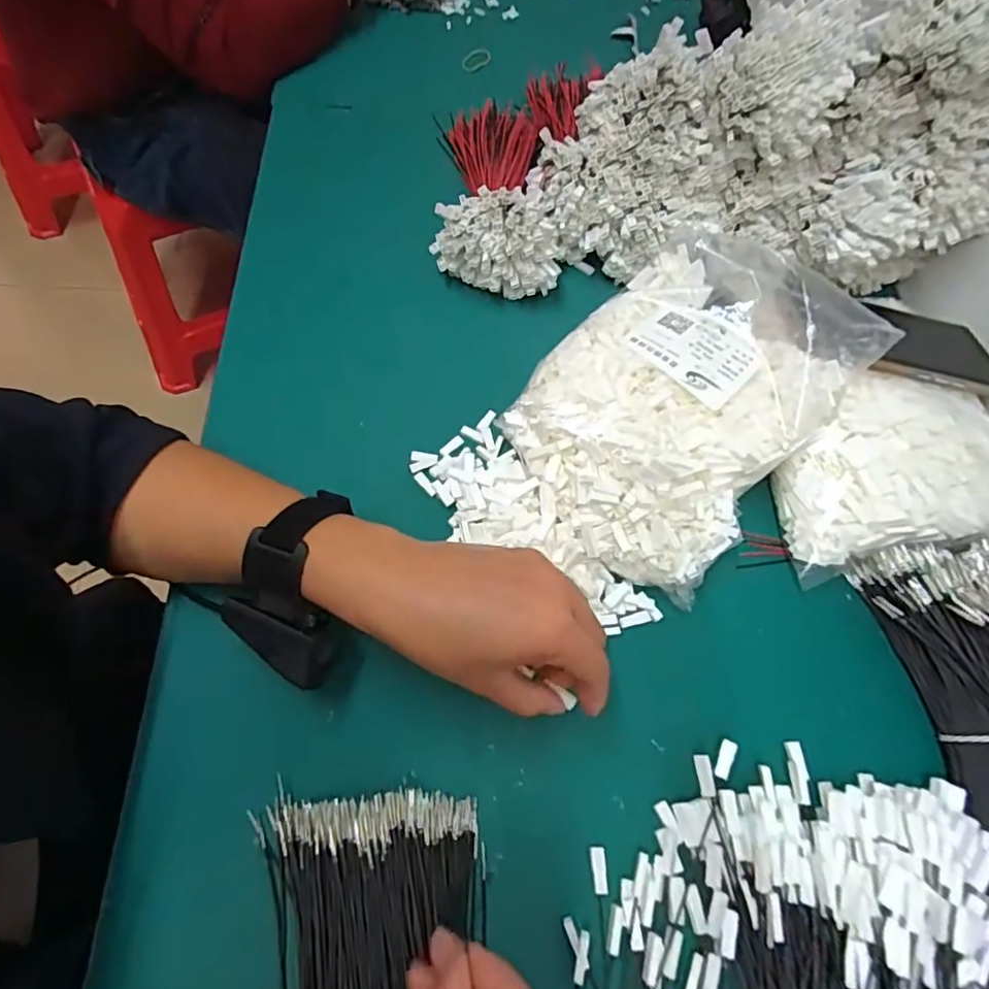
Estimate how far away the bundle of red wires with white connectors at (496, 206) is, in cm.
52.4
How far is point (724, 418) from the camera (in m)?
0.377
